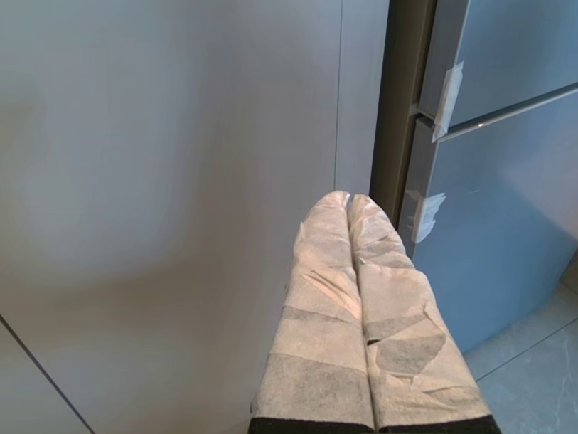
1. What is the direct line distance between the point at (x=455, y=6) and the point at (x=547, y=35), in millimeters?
Roughly 167 mm.
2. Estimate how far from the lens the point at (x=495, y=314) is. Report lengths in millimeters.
1101 mm from the camera.
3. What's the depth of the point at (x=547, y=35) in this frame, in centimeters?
Maybe 57.3 cm.
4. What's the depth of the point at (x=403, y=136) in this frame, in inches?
Maybe 25.5 in.
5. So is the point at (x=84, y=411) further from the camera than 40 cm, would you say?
yep
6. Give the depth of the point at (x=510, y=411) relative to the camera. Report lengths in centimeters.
Approximately 107.8 cm.
